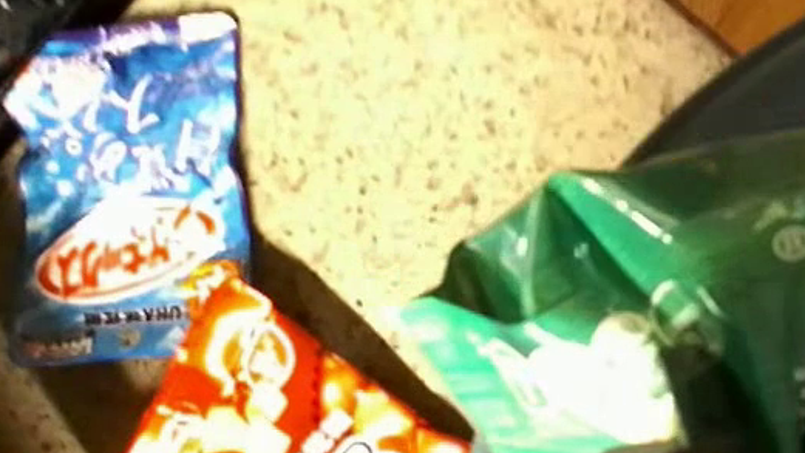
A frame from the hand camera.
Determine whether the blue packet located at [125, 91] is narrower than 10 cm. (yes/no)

yes

